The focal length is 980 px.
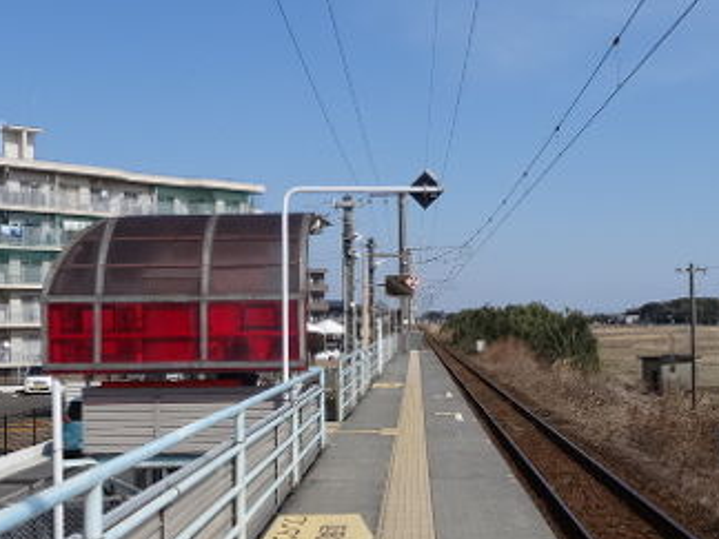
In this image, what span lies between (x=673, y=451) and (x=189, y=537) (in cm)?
1572

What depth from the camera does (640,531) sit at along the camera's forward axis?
10.5 metres

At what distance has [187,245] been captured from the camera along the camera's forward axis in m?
15.1

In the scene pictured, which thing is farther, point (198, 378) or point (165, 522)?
point (198, 378)

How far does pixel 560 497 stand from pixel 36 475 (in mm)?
17986

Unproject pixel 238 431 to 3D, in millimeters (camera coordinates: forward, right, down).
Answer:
(7749, -949, 1286)

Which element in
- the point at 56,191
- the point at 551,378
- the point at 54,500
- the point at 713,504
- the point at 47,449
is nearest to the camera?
the point at 54,500

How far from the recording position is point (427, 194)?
1800cm

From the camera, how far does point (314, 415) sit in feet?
47.4

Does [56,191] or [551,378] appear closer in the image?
[551,378]

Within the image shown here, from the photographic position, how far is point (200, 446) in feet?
43.0

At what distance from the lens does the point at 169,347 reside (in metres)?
14.6

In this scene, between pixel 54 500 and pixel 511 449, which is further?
pixel 511 449

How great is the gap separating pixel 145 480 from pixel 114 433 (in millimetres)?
1140

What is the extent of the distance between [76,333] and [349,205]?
21397mm

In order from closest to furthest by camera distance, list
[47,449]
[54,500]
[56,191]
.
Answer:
[54,500] → [47,449] → [56,191]

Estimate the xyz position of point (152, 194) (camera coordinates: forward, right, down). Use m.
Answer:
(61.71, -12.64, -4.54)

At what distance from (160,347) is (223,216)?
280 cm

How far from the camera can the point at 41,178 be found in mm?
57159

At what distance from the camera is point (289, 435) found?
11563 millimetres

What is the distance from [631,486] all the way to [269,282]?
606 cm

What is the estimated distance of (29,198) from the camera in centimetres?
5622

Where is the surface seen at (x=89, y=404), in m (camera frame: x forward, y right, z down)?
(14.33, -3.87, 1.97)
